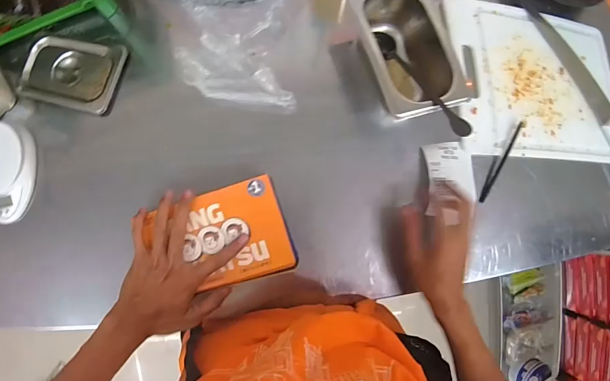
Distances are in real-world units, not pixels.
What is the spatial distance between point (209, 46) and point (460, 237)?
0.387 meters

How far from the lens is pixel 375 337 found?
415 millimetres

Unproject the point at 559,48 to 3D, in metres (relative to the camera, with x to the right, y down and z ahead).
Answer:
(0.443, -0.242, 0.583)

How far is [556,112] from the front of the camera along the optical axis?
0.576 metres

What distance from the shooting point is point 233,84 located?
51.5 centimetres

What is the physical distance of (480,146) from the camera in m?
0.557

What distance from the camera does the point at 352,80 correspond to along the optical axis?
633mm

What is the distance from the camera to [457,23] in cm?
57.6

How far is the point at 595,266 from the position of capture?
32.12 inches

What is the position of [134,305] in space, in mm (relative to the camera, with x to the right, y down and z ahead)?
(-191, 131, 431)

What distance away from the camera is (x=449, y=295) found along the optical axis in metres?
0.462

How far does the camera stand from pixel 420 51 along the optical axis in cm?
54.7

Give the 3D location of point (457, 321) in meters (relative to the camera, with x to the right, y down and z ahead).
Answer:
(0.186, 0.149, 0.455)
